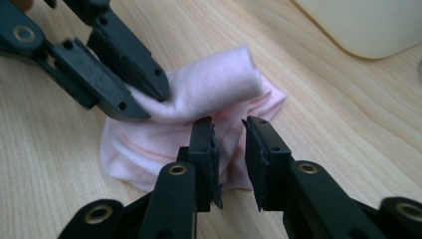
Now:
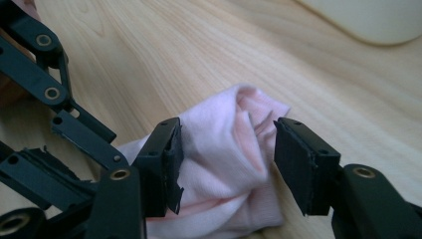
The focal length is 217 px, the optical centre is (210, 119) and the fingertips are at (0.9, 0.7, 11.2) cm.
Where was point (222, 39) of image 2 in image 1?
[223, 23]
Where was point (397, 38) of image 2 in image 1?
[374, 53]
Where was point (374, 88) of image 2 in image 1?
[349, 92]
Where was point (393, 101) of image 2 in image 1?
[363, 105]
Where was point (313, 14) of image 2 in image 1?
[307, 18]
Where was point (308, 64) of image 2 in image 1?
[298, 61]
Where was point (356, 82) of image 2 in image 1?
[336, 84]
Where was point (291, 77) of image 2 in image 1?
[282, 70]
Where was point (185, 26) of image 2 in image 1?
[188, 3]
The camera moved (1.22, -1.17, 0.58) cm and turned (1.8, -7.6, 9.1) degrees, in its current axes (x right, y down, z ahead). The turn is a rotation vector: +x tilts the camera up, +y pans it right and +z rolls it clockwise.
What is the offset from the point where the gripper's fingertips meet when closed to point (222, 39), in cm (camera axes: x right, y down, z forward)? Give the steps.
Same point in image 1: (223, 23)
Lens distortion: small
Without the rotation = (223, 23) rotated by (-1.8, 7.6, -9.1) degrees = (237, 27)
Disparity in x = 237 - 222 = 15 px
Pixels from centre = 237 - 210 = 27 px
Depth = (focal length × move right - pixels from centre × move ahead) / disparity = (217 × 1.22 - 27 × 0.58) / 15 = (264.74 - 15.66) / 15 = 249.08 / 15 = 16.6 cm
Right of the camera = (x - centre x) × depth / focal length = (222 - 210) × 16.6 / 217 = 0.9 cm
Down from the camera = (y - centre y) × depth / focal length = (39 - 119) × 16.6 / 217 = -6.1 cm
From the fingertips = (right, down, depth) - fingertips = (0.9, -6.1, 16.6) - (0.9, 0.7, 11.2) = (0.0, -6.8, 5.4) cm
Between the fingers? no
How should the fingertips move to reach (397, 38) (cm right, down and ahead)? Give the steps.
Same point in image 1: (374, 53)
Lens distortion: small
Without the rotation = (374, 53) rotated by (-1.8, 7.6, -9.1) degrees = (408, 23)
Disparity in y = 23 - 38 = -15 px
Pixels from centre = 23 - 119 = -96 px
Depth = (focal length × move down - pixels from centre × move ahead) / disparity = (217 × (-1.17) - (-96) × 0.58) / (-15) = (-253.89 - (-55.68)) / (-15) = -198.21 / (-15) = 13.2 cm
Right of the camera = (x - centre x) × depth / focal length = (397 - 210) × 13.2 / 217 = 11.4 cm
Down from the camera = (y - centre y) × depth / focal length = (38 - 119) × 13.2 / 217 = -4.9 cm
From the fingertips = (right, down, depth) - fingertips = (11.4, -4.9, 13.2) - (0.9, 0.7, 11.2) = (10.5, -5.6, 2.0) cm
Between the fingers? no
